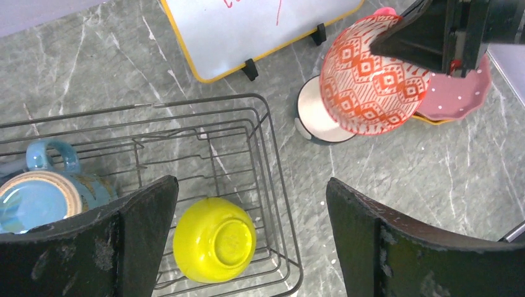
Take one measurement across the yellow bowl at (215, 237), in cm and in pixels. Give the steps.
Real size: about 10.3 cm
Edge pixels: (173, 240), (255, 240)
Apparent size = 255 - 173 = 82 px
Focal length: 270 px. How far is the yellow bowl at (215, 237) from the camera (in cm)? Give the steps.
Distance from the camera = focal length * real size / apparent size = 270 * 10.3 / 82 = 33.9 cm
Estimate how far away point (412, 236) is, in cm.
7.0
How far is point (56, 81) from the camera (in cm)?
42.1
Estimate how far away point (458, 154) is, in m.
0.504
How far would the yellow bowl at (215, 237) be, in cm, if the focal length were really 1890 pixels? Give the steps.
Distance from the camera = focal length * real size / apparent size = 1890 * 10.3 / 82 = 237.4 cm
